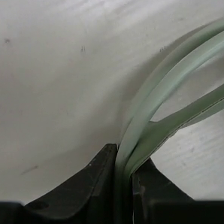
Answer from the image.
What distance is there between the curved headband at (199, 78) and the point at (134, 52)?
about 3.8cm
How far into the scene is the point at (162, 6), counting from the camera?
about 14.2cm
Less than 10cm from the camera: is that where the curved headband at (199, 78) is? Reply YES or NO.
NO
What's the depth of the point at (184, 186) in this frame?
about 17.1cm
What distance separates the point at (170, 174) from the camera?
about 16.8cm
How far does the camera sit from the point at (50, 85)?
about 14.7cm
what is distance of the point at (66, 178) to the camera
about 16.1cm
